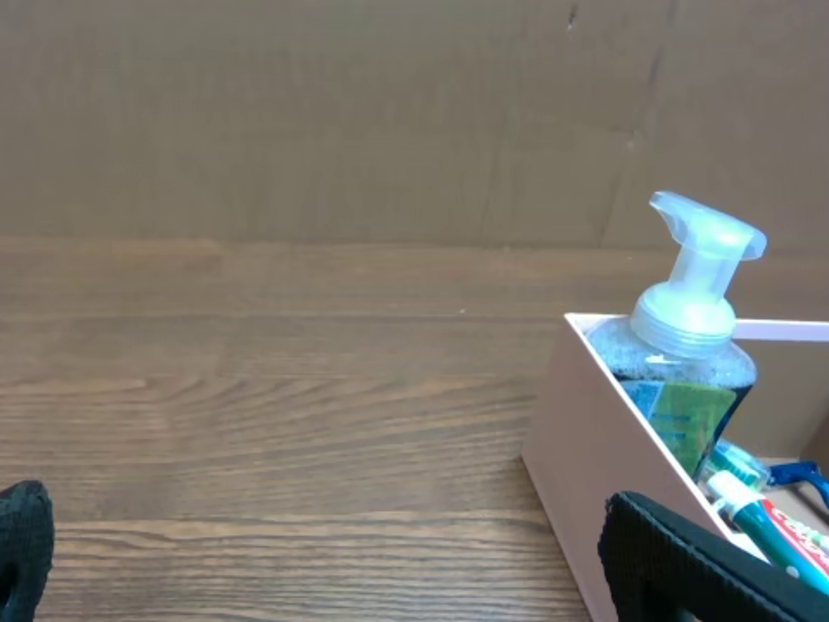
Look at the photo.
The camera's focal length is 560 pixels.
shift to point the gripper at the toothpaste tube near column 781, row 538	Right by 22.9 centimeters, then down by 15.5 centimeters
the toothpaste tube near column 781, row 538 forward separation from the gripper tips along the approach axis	13.3 centimeters
